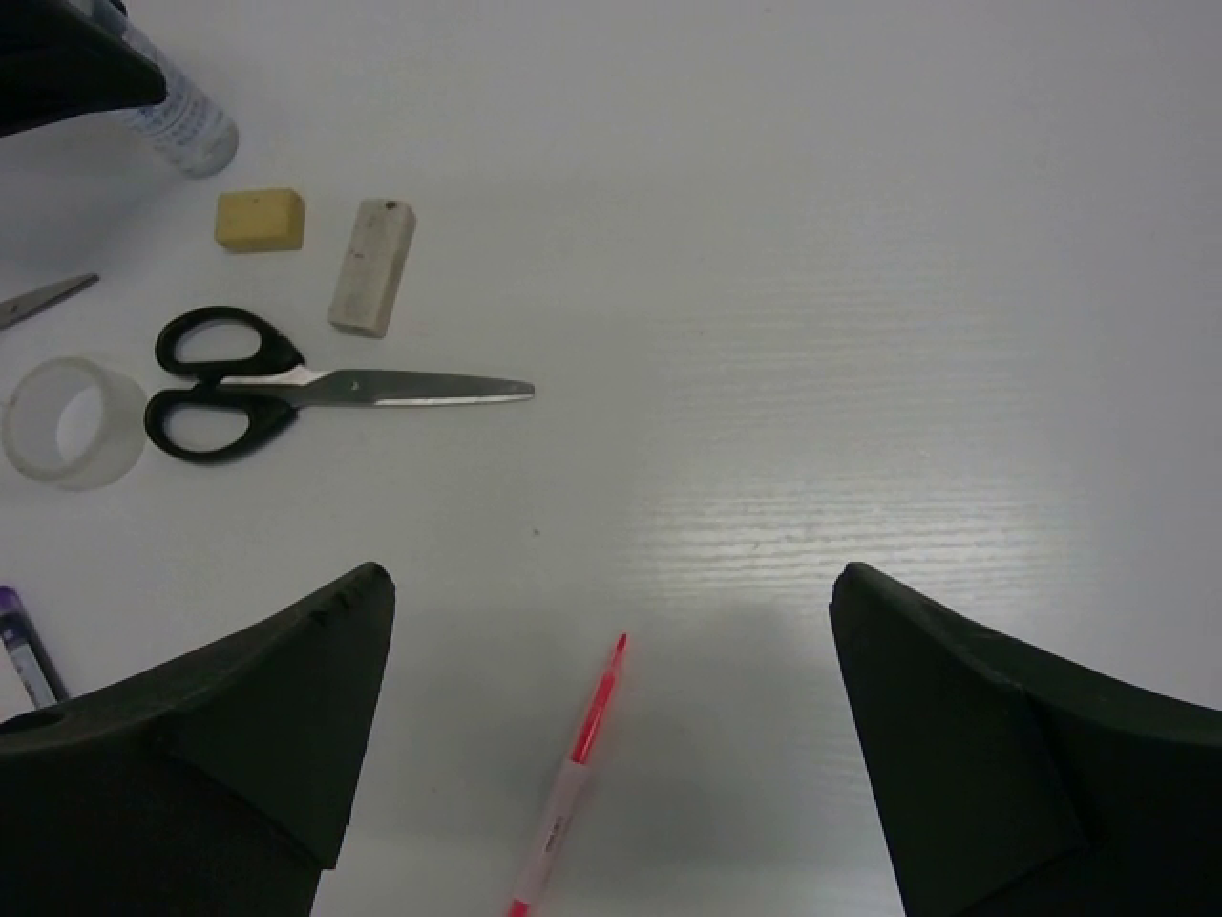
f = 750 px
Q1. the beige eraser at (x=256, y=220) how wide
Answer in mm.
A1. 25 mm

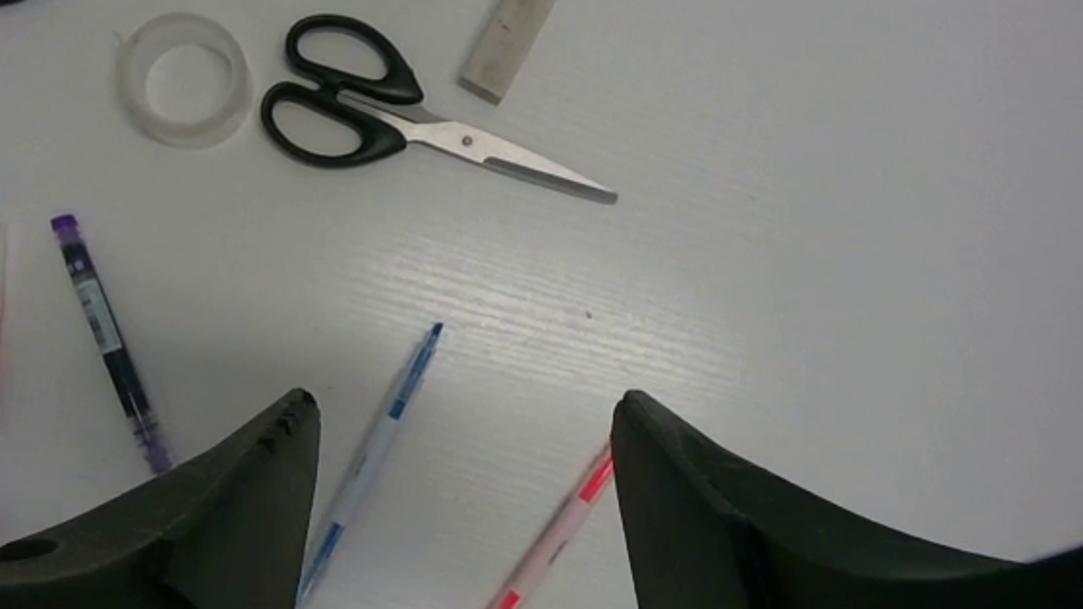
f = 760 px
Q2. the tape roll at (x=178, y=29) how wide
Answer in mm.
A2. 50 mm

